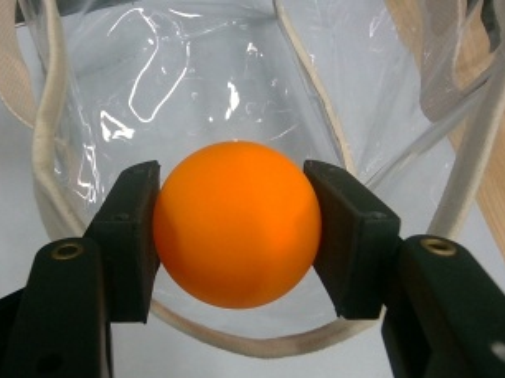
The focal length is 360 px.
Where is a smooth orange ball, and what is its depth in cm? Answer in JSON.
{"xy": [236, 213], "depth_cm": 8.5}
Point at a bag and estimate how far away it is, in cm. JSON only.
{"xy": [344, 81], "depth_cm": 33.8}
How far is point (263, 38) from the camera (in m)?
0.354
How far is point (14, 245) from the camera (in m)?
0.312
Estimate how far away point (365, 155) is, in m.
0.319
